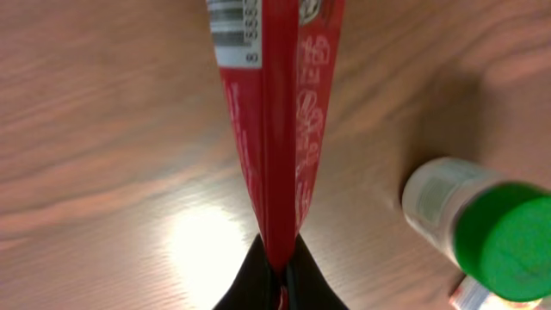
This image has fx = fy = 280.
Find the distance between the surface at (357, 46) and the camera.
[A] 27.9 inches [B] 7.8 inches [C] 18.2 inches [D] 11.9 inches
B
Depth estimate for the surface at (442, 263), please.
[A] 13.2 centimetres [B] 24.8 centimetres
B
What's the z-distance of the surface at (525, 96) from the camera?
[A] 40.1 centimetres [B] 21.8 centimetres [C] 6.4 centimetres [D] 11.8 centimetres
B
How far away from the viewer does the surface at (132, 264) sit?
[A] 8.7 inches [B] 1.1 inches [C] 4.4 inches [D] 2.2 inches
A
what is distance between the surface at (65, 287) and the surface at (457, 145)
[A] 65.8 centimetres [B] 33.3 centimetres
B
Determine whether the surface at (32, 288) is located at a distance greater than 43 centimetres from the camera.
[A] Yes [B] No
B
